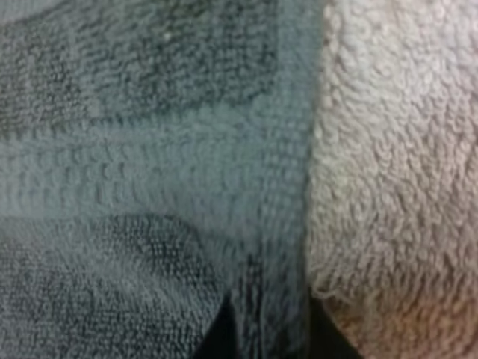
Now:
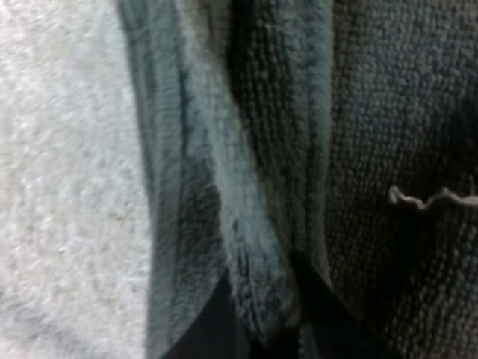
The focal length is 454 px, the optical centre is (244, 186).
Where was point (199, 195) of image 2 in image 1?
out of view
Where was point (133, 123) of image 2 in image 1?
out of view
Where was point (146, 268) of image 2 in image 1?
out of view
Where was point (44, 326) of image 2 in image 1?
out of view
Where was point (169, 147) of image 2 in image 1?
out of view
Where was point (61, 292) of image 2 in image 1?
out of view
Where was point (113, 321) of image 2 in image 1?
out of view
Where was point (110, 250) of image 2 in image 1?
out of view
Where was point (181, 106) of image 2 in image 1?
out of view
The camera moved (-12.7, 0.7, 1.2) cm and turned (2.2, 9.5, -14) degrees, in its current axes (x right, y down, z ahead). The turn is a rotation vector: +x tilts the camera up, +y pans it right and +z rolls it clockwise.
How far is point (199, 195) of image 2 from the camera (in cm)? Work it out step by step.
Same point in image 1: out of view, so can't triangulate
Depth by eye ~ 13.6 cm
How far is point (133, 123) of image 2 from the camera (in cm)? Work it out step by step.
Same point in image 1: out of view, so can't triangulate
Depth by eye ~ 13.5 cm
